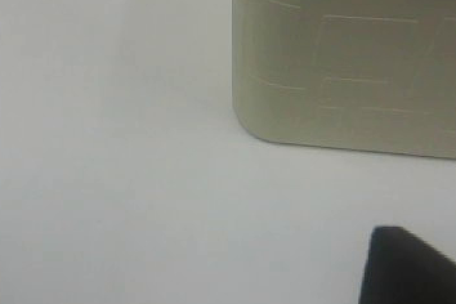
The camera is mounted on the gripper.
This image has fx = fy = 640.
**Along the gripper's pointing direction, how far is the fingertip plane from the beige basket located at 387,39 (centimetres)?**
22.5 centimetres from the fingertips.

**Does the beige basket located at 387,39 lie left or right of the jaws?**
It's right for the beige basket located at 387,39.

